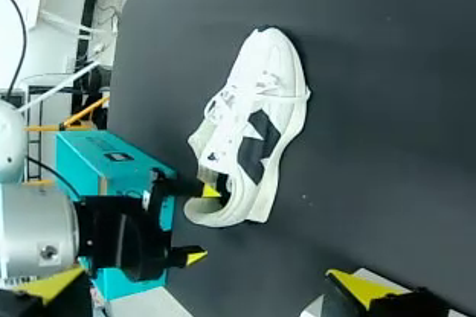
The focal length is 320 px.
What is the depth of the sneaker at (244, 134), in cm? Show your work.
Actual span ≈ 27.6 cm
Edges: (210, 226), (283, 35)
Span in the image = √((283 − 210)² + (226 − 35)²) = 204 px
Depth = focal length × actual span ÷ span in the image = 320 × 27.6 ÷ 204 = 43.3 cm
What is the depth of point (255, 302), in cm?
50.9
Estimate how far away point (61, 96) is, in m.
3.120
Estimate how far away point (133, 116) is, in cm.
79.3
